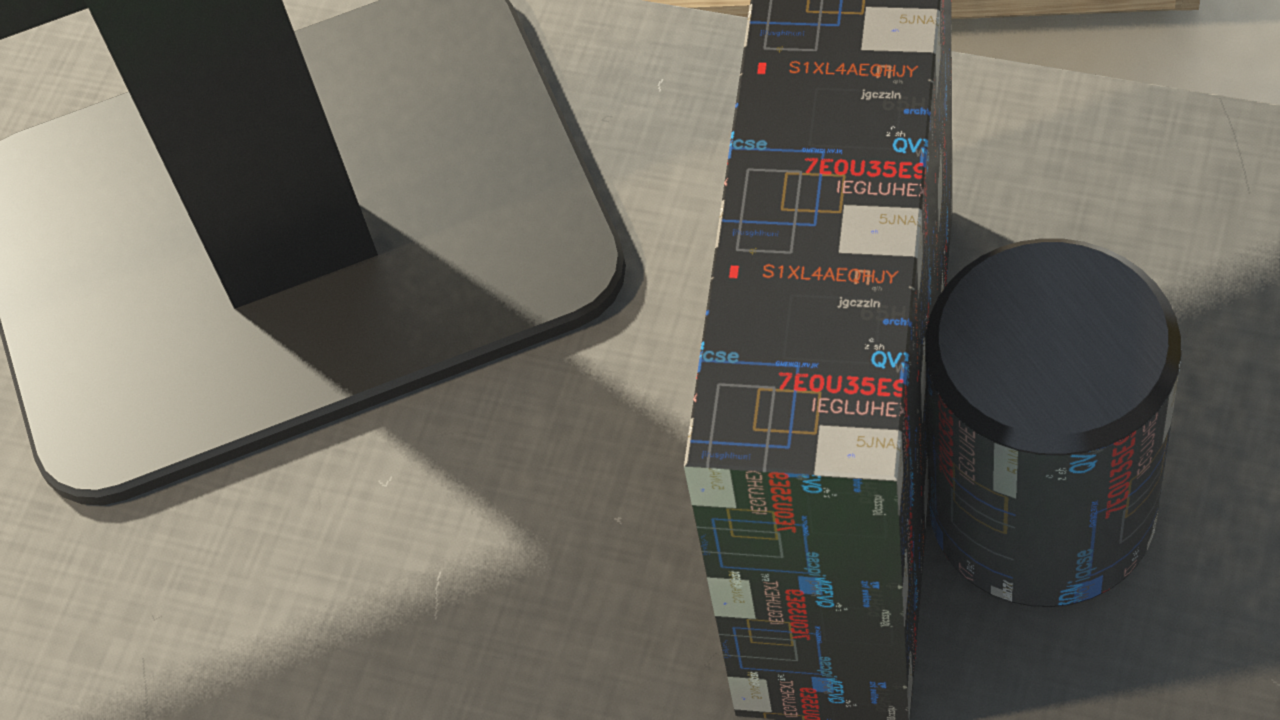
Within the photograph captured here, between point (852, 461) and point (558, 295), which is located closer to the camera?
point (852, 461)

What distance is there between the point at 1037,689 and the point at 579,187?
24.9 centimetres

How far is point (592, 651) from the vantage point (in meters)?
0.781

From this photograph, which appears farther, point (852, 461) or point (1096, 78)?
point (1096, 78)

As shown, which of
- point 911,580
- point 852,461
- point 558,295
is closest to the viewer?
point 852,461

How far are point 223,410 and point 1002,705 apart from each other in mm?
287

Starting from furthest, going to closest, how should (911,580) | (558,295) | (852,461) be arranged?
(558,295), (911,580), (852,461)

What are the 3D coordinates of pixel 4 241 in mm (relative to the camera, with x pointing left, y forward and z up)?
(235, 884, 44)

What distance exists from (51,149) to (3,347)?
82mm

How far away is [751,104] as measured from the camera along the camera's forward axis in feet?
2.226

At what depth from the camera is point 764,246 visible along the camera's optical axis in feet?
2.142

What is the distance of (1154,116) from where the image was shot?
865 mm

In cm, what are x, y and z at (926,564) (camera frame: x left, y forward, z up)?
(-9.4, 78.3, -6.7)

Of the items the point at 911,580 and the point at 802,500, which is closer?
the point at 802,500

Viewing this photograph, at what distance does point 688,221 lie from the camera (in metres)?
0.865

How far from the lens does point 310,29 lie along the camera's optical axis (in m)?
0.920

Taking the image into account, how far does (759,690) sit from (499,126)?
253 millimetres

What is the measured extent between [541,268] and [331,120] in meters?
0.109

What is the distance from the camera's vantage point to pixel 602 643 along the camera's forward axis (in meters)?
0.782

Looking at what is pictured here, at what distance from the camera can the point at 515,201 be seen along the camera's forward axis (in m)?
0.866

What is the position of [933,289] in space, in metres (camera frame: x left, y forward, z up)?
(-0.092, 0.746, 0.022)

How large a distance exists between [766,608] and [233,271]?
0.255 metres

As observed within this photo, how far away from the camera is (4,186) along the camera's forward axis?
2.943 ft
